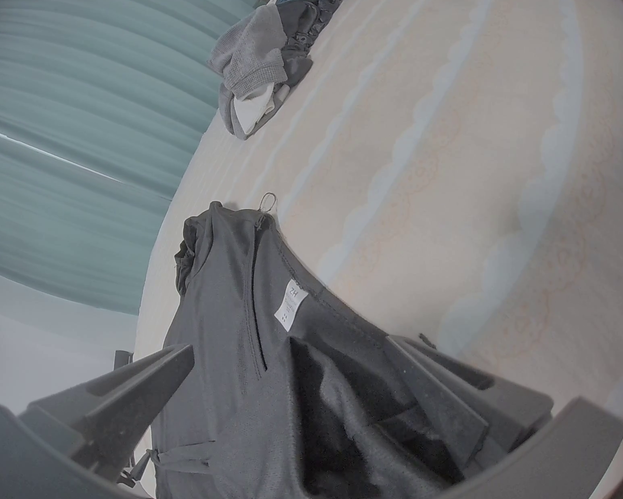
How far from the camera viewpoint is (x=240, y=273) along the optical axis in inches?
7.90

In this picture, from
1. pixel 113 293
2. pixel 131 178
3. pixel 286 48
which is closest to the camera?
pixel 286 48

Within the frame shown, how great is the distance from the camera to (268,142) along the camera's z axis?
0.836 ft

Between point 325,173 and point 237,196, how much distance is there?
0.165 m

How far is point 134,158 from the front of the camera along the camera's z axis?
1.049 m

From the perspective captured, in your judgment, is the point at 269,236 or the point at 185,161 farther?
the point at 185,161

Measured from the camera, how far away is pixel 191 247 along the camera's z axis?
12.57 inches

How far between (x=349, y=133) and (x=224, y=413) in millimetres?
269

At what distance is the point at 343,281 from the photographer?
0.125 metres

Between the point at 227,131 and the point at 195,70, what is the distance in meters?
1.031

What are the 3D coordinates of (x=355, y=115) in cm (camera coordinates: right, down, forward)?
(3.9, -10.8, 15.2)

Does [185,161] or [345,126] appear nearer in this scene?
[345,126]

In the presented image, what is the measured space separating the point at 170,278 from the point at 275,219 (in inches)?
18.05

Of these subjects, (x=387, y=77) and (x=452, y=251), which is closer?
(x=452, y=251)

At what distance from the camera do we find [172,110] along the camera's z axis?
0.999 metres

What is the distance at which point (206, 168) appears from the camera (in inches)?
20.26

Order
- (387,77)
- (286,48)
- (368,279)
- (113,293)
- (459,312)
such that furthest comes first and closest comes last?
1. (113,293)
2. (286,48)
3. (387,77)
4. (368,279)
5. (459,312)

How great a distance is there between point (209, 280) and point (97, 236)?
1898 millimetres

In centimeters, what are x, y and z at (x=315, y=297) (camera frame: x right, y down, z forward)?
(0.3, 3.0, 13.1)

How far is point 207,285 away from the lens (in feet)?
0.850

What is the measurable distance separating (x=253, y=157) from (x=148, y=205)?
1.564 m

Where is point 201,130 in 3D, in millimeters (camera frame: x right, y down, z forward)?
(-733, -814, 1169)

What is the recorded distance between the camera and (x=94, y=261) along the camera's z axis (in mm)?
1291
